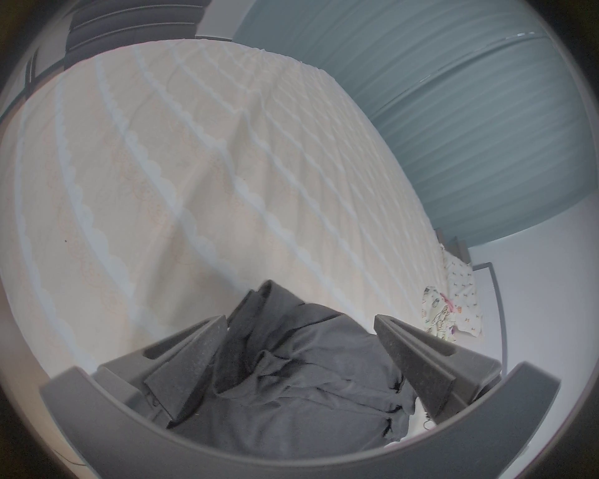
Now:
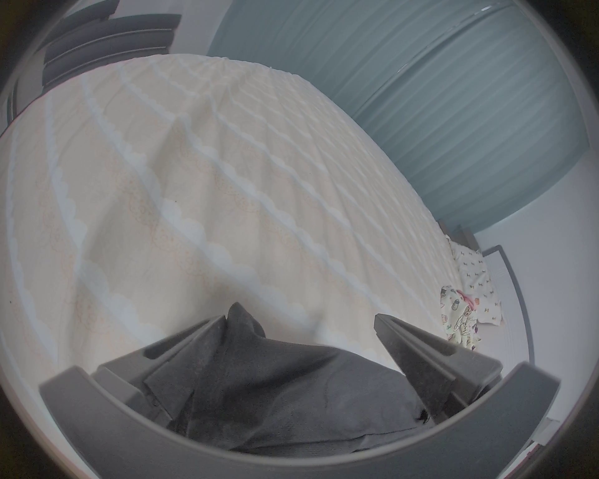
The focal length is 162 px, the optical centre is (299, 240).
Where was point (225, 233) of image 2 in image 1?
[277, 207]
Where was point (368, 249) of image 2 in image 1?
[367, 237]
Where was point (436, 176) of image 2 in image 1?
[440, 188]
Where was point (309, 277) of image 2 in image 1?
[326, 246]
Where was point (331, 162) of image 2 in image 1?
[347, 163]
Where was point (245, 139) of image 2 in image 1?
[286, 137]
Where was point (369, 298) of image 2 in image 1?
[364, 273]
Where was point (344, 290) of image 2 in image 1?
[347, 262]
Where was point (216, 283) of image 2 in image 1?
[271, 239]
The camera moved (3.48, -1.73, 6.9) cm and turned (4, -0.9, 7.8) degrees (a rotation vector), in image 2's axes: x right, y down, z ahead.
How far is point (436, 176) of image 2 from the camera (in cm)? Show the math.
In image 1: (440, 188)
Lens distortion: too large to triangulate
Depth ≈ 105.2 cm
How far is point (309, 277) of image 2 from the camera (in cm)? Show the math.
In image 1: (326, 246)
Lens distortion: small
Without the rotation = (326, 246) rotated by (-4, 0.9, -7.8) degrees = (330, 253)
Parallax in y = 253 - 277 = -24 px
Pixels from centre = 253 - 240 = 13 px
Depth = (focal length * move down - pixels from centre * move ahead) / parallax = (162 * (-1.73) - 13 * 6.9) / (-24) = (-280.26 - 89.7) / (-24) = -369.96 / (-24) = 15.4 cm
